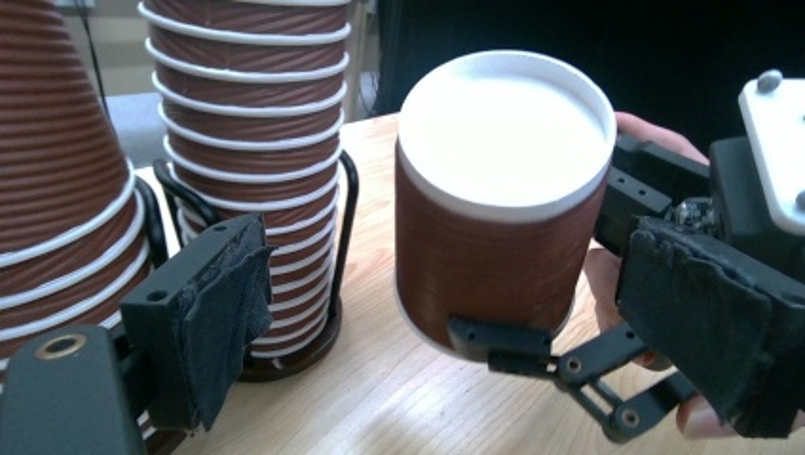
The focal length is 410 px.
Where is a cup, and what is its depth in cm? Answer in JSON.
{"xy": [498, 207], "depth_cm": 11.4}
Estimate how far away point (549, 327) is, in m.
0.16
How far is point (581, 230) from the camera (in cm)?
12.9
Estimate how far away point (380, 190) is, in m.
0.47
